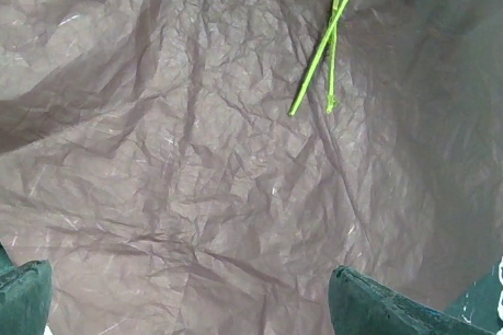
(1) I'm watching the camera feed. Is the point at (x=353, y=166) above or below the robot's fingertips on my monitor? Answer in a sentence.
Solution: The point at (x=353, y=166) appears above the robot's fingertips in the picture.
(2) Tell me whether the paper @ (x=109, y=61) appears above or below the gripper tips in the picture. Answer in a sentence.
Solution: In the picture, the paper @ (x=109, y=61) is above the gripper tips.
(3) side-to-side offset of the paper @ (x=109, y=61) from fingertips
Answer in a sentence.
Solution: Relative to the jaws, the side-to-side position of the paper @ (x=109, y=61) is 0.056 m to the left.
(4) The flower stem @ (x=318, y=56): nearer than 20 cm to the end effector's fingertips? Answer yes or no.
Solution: no
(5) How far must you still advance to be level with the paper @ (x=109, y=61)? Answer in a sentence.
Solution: The remaining forward travel before the fingers are even with the paper @ (x=109, y=61) is 0.202 m.
